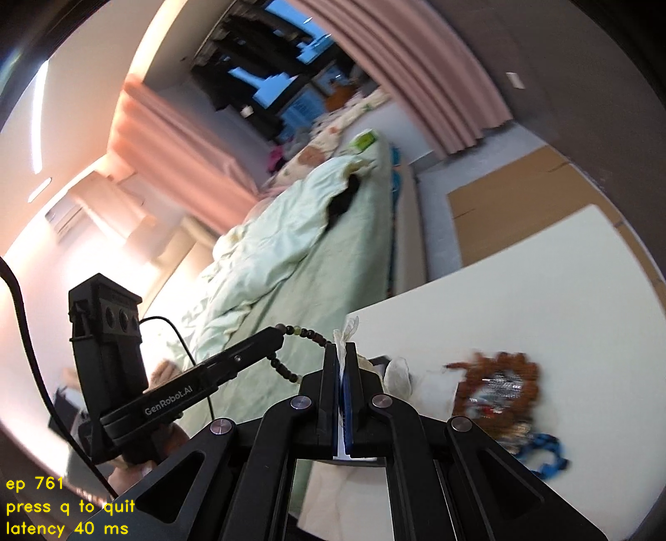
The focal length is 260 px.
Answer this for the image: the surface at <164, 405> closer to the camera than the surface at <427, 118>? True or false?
True

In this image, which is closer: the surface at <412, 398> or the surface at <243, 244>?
The surface at <412, 398>

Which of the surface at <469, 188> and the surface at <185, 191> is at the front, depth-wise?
The surface at <469, 188>

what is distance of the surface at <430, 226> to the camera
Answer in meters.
Around 1.24 m

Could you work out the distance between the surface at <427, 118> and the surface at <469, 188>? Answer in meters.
Around 0.53 m

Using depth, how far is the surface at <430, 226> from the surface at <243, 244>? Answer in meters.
Around 1.01 m

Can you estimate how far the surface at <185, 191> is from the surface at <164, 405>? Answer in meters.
Around 2.57 m

